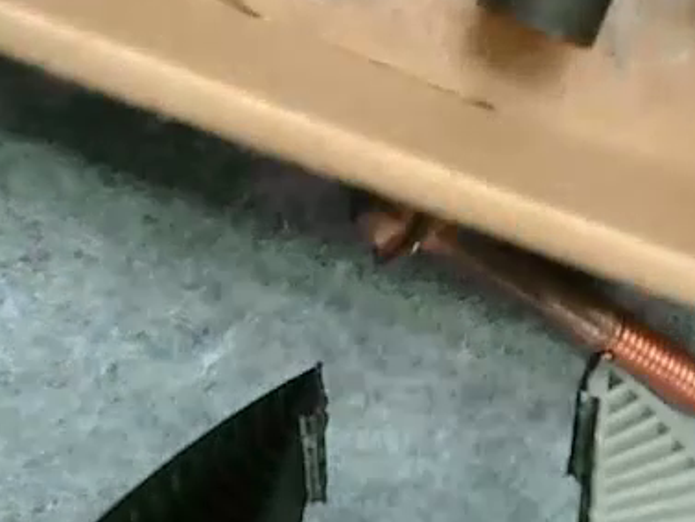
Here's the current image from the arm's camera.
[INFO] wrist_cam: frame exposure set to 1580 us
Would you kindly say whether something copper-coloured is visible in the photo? Yes, a copper-coloured object can be seen.
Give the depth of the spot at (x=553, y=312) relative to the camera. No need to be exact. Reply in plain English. Roughly 5 inches.
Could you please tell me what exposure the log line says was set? The log line says the frame exposure was set to 1580 us.
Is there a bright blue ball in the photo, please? No, there isn't.
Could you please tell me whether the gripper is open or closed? It's open.
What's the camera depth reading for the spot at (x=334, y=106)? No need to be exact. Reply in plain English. The camera is 4 inches from the spot at (x=334, y=106).
